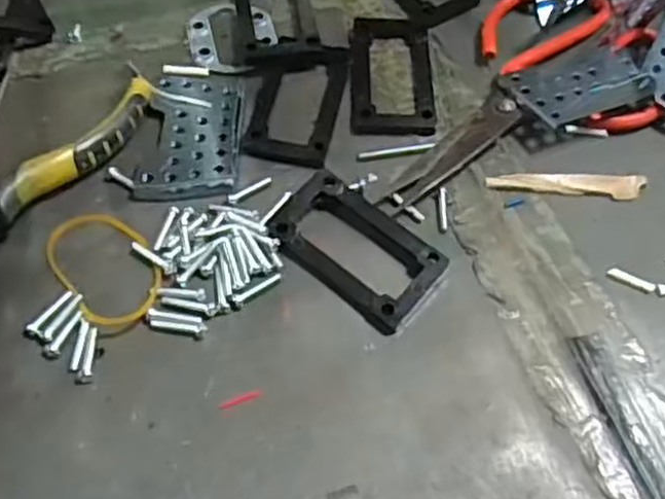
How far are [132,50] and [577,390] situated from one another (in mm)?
280

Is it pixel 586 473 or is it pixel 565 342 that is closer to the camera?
pixel 586 473

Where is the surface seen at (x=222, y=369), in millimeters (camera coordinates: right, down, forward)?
(-44, 49, 296)

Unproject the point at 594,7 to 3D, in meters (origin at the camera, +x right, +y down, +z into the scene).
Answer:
(0.153, -0.141, 0.409)

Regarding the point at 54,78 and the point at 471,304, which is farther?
the point at 54,78

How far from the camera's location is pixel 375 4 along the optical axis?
40.8 centimetres

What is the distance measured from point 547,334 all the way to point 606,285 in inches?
1.60

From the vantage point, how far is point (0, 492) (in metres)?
0.270

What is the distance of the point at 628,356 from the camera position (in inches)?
11.85

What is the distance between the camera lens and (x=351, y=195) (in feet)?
1.086

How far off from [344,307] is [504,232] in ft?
0.276

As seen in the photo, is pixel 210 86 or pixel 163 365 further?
pixel 210 86

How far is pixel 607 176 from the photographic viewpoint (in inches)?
13.72

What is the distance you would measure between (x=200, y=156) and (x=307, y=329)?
0.328 feet

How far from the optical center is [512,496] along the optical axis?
27.2cm

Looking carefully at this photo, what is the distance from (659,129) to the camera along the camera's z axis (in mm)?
370

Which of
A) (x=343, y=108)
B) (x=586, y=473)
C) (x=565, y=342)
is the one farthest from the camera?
(x=343, y=108)

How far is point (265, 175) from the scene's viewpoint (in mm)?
346

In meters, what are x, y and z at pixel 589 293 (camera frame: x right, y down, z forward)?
(0.115, 0.020, 0.317)

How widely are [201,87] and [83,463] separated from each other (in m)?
0.187

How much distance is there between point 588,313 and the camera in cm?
31.2

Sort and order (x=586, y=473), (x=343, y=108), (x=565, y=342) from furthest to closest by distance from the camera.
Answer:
1. (x=343, y=108)
2. (x=565, y=342)
3. (x=586, y=473)

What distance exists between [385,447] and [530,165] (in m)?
0.162
